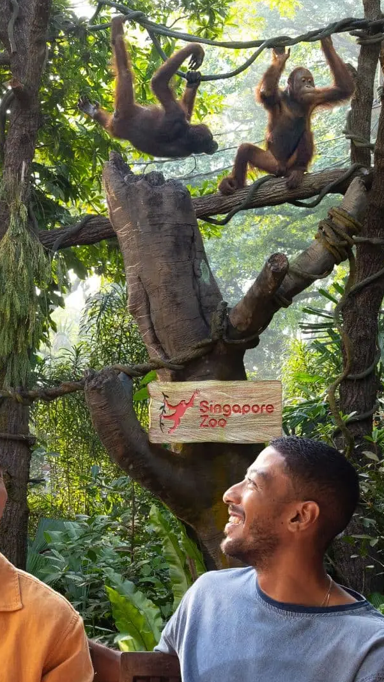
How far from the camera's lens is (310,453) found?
2636 mm

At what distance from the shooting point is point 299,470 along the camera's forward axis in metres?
2.61

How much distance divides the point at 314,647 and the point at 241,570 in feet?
1.25

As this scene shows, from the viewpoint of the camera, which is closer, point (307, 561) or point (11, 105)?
point (307, 561)

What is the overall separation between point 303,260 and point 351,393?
565 mm

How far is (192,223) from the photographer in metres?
4.53

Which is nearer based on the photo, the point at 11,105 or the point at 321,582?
the point at 321,582

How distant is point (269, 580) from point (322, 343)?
13.7ft

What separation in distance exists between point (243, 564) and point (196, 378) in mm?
755

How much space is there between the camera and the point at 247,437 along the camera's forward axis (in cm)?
391

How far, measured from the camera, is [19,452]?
199 inches

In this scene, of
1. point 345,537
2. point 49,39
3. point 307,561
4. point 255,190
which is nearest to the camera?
point 307,561

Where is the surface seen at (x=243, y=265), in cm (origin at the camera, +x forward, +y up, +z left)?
(2854, 193, -132)

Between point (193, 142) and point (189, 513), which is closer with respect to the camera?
point (189, 513)

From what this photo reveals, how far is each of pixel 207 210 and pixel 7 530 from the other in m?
1.79

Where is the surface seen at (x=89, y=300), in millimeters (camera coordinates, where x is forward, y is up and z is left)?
(8009, 288, 740)

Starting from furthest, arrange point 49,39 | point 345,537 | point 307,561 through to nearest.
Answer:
1. point 49,39
2. point 345,537
3. point 307,561

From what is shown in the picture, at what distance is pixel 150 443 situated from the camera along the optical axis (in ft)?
13.5

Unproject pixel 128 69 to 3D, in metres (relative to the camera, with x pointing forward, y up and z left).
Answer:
(5.24, 1.25, 0.29)

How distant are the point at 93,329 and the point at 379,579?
348cm

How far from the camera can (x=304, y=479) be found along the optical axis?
8.54 ft

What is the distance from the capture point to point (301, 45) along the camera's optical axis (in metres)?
27.4

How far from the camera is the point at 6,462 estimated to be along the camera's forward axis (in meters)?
5.10
